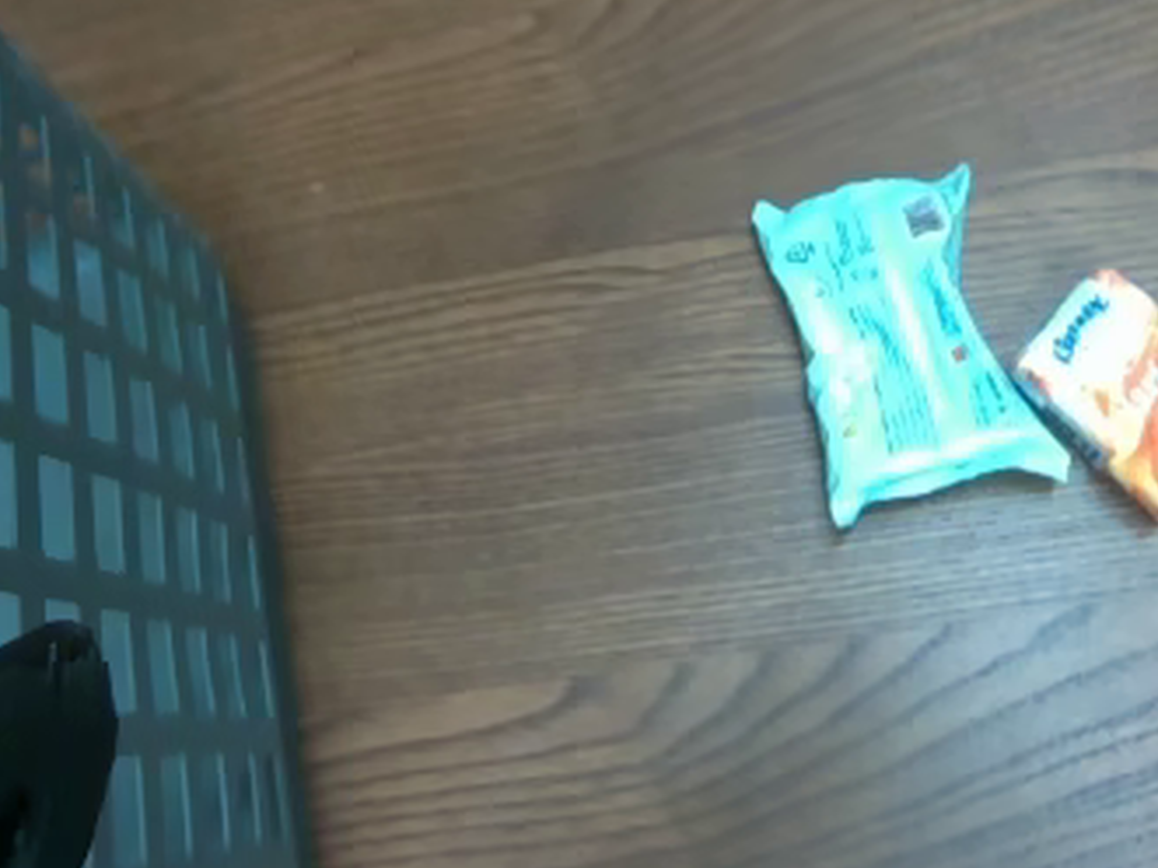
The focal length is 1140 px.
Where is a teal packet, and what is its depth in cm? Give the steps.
Pixel: (925, 418)
Edge pixels: (870, 183), (948, 484)
Span in pixels = √((948 − 870)² + (484 − 183)²) = 311 px
True span ≈ 11.7 cm
Distance from the camera = focal length × true span ÷ span in pixels = 1140 × 11.7 ÷ 311 = 42.9 cm
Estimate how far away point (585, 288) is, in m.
0.459
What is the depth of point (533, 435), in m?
0.441
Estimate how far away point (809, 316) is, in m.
0.420
